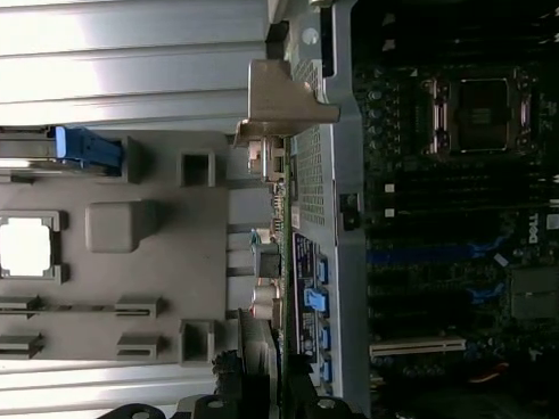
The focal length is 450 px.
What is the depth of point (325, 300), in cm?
26.9
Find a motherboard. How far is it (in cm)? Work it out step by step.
Location: (479, 98)
Opposite edges: (477, 6), (477, 380)
Span in pixels = 380 - 6 = 374 px
True span ≈ 31.6 cm
Depth = focal length * true span / span in pixels = 450 * 31.6 / 374 = 38.0 cm
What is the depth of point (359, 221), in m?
0.24
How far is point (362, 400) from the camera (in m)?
0.25
